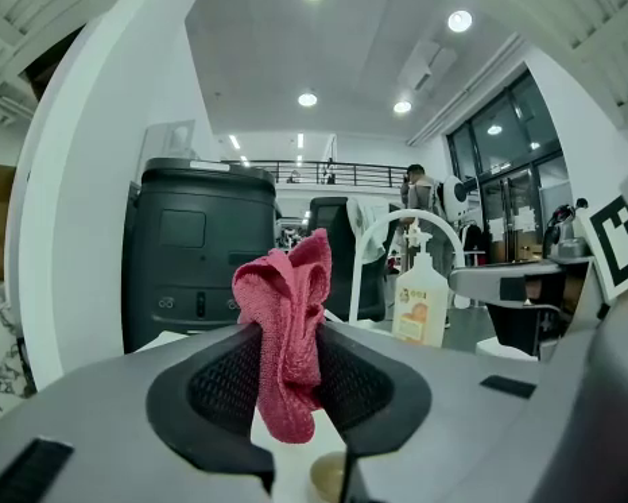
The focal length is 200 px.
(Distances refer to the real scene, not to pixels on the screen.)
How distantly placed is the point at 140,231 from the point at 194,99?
289.5 centimetres

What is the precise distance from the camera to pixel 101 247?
38.9 centimetres

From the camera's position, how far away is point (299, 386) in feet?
0.345

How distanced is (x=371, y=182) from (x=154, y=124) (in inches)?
239.62

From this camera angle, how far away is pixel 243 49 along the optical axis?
3.149 metres

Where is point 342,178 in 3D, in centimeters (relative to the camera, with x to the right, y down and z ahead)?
(95.1, -227.1, 617.0)

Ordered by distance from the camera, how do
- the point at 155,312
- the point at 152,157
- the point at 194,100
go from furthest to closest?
the point at 194,100, the point at 152,157, the point at 155,312

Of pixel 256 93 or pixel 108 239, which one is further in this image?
pixel 256 93

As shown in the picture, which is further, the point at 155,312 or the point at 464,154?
the point at 464,154

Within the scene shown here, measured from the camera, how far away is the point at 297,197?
579.2 centimetres

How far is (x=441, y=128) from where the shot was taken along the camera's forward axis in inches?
216.02

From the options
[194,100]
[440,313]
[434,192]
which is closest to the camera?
[440,313]

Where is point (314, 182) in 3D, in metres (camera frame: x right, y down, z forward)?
(0.051, -2.146, 6.149)

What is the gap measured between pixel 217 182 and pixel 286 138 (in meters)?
6.382

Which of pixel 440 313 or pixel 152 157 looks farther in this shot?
pixel 152 157

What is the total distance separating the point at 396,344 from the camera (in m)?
0.086

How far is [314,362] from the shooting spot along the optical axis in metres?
0.106

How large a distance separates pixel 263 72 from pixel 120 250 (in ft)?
18.866

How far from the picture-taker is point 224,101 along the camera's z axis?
4614 millimetres

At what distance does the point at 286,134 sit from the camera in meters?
5.917

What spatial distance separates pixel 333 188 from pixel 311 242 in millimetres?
6228

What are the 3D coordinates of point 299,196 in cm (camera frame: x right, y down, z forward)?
(-39.8, -162.1, 581.3)

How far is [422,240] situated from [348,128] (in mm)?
7153
